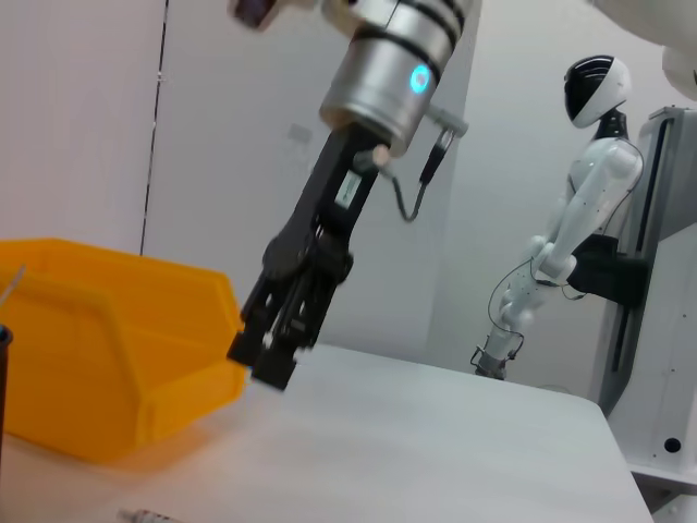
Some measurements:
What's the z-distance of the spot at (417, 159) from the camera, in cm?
84.3 cm
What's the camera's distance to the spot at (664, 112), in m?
1.958 m
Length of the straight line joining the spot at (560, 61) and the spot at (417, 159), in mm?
1876 mm
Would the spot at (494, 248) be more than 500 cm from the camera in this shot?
no
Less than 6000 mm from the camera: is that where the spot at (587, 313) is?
yes
